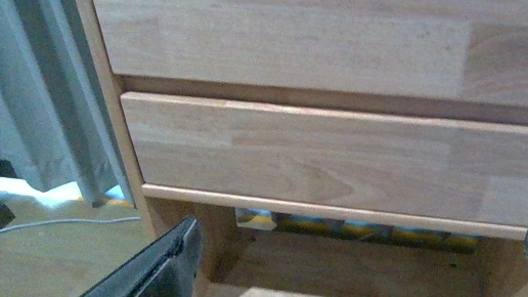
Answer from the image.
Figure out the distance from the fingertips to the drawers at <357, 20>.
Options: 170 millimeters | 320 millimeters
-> 320 millimeters
